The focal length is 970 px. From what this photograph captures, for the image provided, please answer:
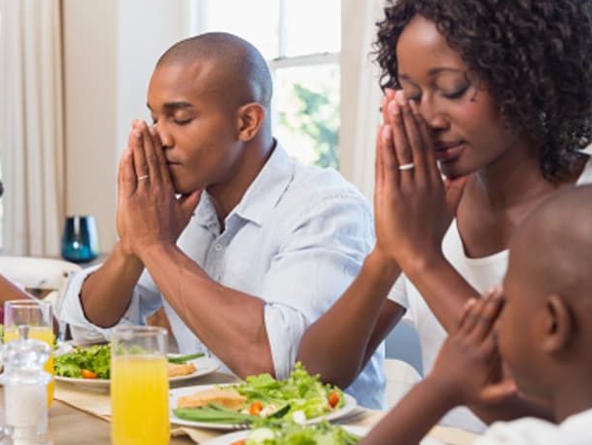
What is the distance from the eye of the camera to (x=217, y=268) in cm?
216

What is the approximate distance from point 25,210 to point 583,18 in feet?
12.0

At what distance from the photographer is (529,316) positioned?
952mm

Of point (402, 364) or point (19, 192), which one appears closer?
point (402, 364)

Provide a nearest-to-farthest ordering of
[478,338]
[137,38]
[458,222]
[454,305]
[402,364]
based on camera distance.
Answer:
[478,338] < [454,305] < [458,222] < [402,364] < [137,38]

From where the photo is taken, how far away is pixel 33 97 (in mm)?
4628

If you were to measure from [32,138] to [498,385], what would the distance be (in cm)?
391

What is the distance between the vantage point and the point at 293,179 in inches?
84.5

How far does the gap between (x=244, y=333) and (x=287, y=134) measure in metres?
2.36

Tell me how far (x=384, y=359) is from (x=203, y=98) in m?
0.73

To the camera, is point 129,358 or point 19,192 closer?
point 129,358

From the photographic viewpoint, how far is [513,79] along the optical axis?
1522mm

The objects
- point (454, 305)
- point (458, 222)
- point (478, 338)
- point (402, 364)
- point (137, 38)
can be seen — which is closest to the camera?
point (478, 338)

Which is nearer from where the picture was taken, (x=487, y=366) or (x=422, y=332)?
(x=487, y=366)

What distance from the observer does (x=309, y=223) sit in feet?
6.49

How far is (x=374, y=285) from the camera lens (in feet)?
5.35

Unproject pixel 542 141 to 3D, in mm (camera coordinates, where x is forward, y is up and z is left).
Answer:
(1624, 136, -416)

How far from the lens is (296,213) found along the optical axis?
2.02 metres

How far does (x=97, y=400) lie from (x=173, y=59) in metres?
0.74

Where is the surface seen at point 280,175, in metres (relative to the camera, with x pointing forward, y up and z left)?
(2.13, 0.10, 0.03)

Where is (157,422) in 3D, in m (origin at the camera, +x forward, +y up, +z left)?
(1.24, -0.25, 0.18)

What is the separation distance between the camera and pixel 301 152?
13.1ft

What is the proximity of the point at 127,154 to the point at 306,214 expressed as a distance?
1.26 ft
